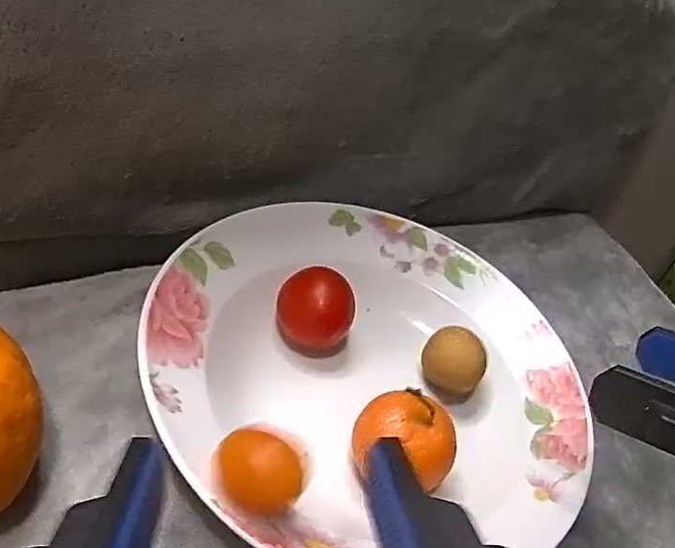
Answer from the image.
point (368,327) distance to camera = 10.1in
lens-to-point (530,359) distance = 9.7in
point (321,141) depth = 10.1in
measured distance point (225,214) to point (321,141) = 2.1in
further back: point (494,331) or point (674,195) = point (674,195)
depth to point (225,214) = 10.1in
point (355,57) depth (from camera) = 9.1in
